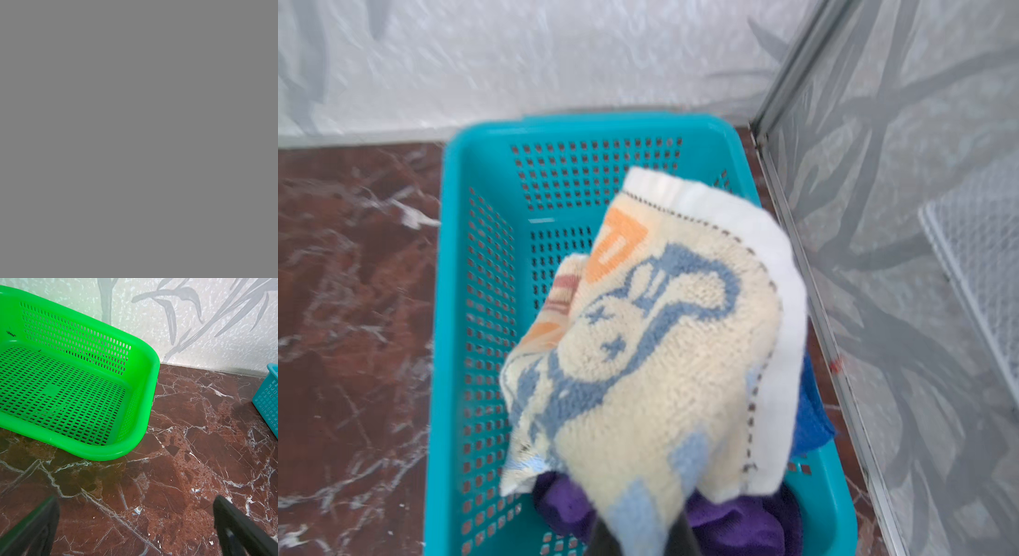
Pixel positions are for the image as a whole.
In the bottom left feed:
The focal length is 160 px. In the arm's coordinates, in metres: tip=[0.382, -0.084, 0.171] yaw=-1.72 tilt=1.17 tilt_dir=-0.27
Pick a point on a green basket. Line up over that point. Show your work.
Green basket: at (138, 432)
Spot straight below the gripper: (104, 533)
Error right in the image ≈ 0.022 m
Error up in the image ≈ 0.093 m
Image right, in the arm's axes = (cos(yaw), sin(yaw)) = (cos(-1.72), sin(-1.72)) = (-0.149, -0.989)
Image up, in the arm's axes = (-sin(yaw), cos(yaw)) = (0.989, -0.149)
Move = error right · image right + error up · image up = 0.022 · (-0.149, -0.989) + 0.093 · (0.989, -0.149) = (0.089, -0.036) m
Goal = tip + move = (0.382, -0.084) + (0.089, -0.036) = (0.471, -0.120) m
Distance to move = √(0.089² + (-0.036)²) = 0.096 m
Lined up before moving (within 0.02 m)? 0.096 ≥ 0.02, so no
